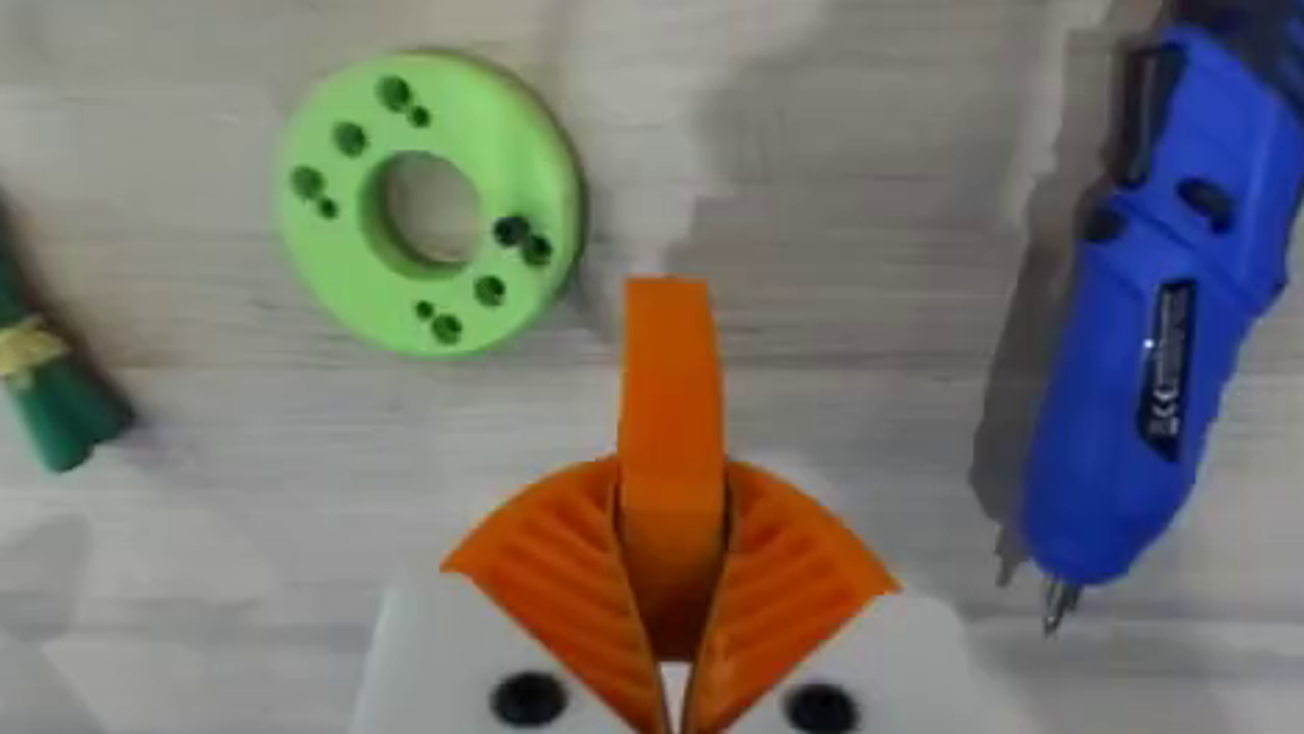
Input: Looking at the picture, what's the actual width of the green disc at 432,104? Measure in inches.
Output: About 3.6 inches
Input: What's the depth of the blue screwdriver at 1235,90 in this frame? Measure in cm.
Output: About 24.8 centimeters
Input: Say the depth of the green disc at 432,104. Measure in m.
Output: About 0.286 meters
